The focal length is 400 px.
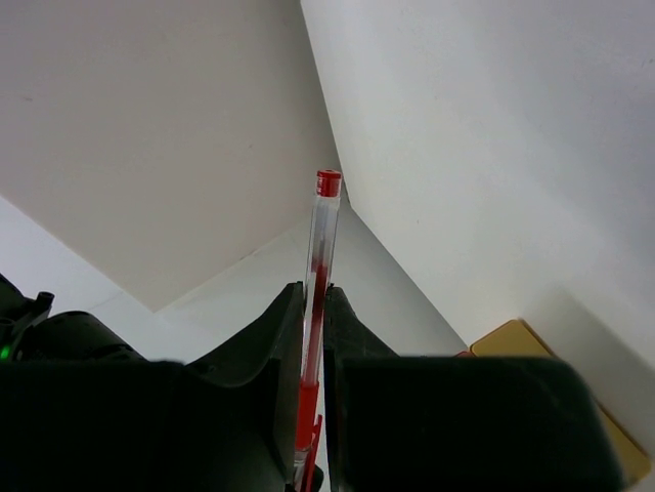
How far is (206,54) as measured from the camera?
666mm

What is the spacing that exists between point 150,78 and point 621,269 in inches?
26.87

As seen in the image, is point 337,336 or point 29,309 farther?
point 29,309

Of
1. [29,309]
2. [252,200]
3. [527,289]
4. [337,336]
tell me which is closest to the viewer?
[337,336]

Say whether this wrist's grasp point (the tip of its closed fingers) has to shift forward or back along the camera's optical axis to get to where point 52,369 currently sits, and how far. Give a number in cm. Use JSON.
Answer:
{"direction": "back", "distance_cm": 11.5}

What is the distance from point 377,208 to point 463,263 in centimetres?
26.6

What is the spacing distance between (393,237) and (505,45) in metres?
0.514

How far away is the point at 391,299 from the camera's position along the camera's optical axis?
85.8 centimetres

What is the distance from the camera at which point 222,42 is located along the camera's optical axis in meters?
0.667

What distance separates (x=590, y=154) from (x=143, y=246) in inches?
32.04

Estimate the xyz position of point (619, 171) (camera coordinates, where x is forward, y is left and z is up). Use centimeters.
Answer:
(25.2, -18.3, 4.7)

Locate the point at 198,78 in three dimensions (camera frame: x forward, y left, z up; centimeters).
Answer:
(68.3, 22.8, 28.8)

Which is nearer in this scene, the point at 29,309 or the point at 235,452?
the point at 235,452

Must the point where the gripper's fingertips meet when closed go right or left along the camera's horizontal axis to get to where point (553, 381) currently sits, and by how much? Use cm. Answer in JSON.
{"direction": "right", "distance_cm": 2.5}

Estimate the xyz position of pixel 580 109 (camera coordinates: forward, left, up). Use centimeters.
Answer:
(25.4, -16.0, 8.8)

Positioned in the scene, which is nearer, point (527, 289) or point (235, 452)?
point (235, 452)

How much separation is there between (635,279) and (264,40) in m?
0.656

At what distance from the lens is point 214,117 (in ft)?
2.437

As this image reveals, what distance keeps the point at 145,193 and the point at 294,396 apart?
752 mm

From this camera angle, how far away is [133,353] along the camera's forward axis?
259 millimetres

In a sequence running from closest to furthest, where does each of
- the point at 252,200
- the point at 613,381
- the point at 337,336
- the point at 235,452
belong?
1. the point at 235,452
2. the point at 337,336
3. the point at 613,381
4. the point at 252,200

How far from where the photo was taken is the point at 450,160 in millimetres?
433

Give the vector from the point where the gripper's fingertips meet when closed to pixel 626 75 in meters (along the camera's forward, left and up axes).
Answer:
(0.068, -0.169, 0.112)

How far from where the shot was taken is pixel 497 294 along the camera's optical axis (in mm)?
498

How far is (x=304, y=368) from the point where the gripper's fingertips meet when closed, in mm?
29

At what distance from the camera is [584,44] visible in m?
0.230

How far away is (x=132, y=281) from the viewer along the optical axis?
884 millimetres
